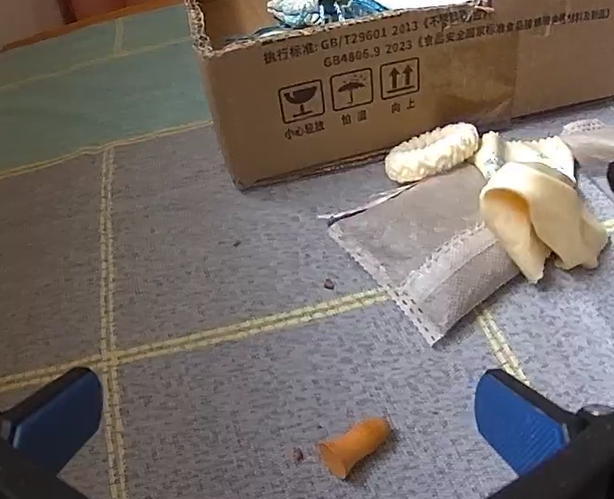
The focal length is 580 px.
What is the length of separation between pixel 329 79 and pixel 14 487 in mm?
218

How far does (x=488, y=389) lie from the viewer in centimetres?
13.1

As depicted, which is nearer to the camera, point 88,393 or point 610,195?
point 88,393

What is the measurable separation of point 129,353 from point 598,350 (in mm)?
184

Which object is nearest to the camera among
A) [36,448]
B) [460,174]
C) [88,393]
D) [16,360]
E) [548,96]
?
[36,448]

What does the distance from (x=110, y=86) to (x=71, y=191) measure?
0.376 ft

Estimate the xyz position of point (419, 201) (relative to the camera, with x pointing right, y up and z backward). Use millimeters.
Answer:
(48, 20, -243)

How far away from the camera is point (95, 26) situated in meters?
0.46

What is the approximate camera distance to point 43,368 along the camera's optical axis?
0.721 ft

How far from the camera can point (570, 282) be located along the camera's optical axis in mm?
226

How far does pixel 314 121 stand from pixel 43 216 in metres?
0.15

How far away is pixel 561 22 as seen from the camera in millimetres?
261

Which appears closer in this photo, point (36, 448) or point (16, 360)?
point (36, 448)

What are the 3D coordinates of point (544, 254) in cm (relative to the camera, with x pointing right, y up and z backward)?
(9.4, -0.2, -21.7)

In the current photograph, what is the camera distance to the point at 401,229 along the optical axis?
0.23 meters

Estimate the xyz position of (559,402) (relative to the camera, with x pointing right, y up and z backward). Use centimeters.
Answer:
(9.0, -5.5, -18.9)

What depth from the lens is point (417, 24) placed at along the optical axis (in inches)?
9.58

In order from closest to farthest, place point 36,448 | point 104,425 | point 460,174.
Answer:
point 36,448 < point 104,425 < point 460,174

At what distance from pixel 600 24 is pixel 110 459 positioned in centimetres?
31.0

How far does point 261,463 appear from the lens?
186 mm

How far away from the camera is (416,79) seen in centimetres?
26.4

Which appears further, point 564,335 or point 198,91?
point 198,91

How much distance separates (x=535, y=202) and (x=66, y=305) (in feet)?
0.65
